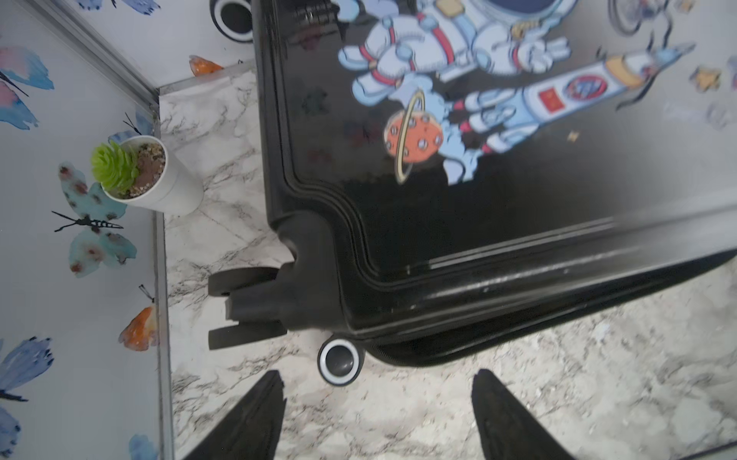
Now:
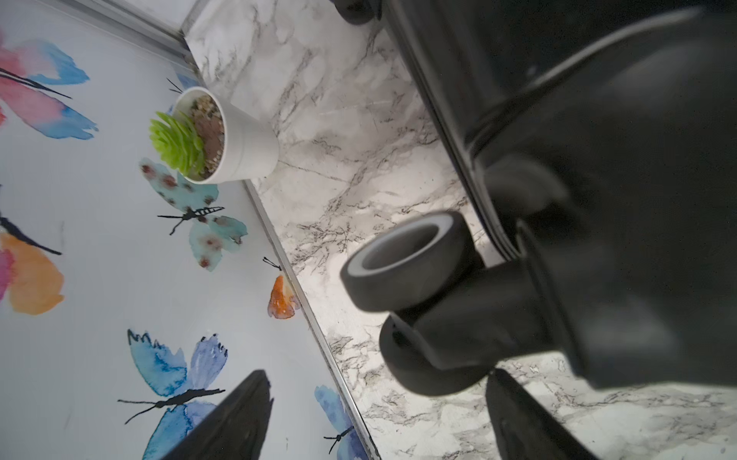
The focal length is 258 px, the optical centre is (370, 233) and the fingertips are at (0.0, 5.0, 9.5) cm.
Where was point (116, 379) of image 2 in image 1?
out of view
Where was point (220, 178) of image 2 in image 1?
[137, 203]
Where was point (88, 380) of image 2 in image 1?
out of view
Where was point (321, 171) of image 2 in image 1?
[230, 228]
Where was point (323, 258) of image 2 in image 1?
[202, 297]
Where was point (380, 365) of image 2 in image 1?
[217, 409]
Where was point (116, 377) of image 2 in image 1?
out of view
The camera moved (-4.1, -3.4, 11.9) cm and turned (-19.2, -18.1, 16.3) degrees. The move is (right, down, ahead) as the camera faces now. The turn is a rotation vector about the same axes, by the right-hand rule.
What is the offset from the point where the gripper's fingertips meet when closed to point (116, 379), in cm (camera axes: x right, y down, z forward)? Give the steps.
Match in image 1: out of view, so can't triangulate
Depth ≈ 22.5 cm
Right of the camera ≈ -22.3 cm
Down from the camera ≈ 11.9 cm
Offset = (right, down, depth) - fingertips = (-22.3, 11.9, 22.5) - (0.0, 5.0, 9.5) = (-22.3, 6.9, 13.0) cm
If I closed now, would that point be between the fingertips? no
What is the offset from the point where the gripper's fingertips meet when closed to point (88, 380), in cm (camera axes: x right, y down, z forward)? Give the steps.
Match in image 1: out of view, so can't triangulate
Depth ≈ 21.2 cm
Right of the camera ≈ -23.3 cm
Down from the camera ≈ 11.3 cm
Offset = (right, down, depth) - fingertips = (-23.3, 11.3, 21.2) - (0.0, 5.0, 9.5) = (-23.3, 6.3, 11.7) cm
If I closed now, would that point be between the fingertips? no
